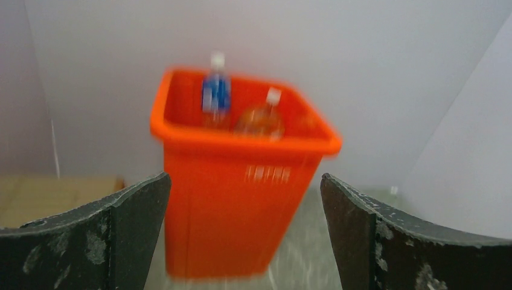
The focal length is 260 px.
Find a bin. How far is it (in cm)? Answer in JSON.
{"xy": [242, 175], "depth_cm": 40.4}
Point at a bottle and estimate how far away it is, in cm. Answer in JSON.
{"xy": [215, 81], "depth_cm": 56.5}
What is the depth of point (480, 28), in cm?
74.9
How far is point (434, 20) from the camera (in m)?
0.71
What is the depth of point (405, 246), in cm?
6.5
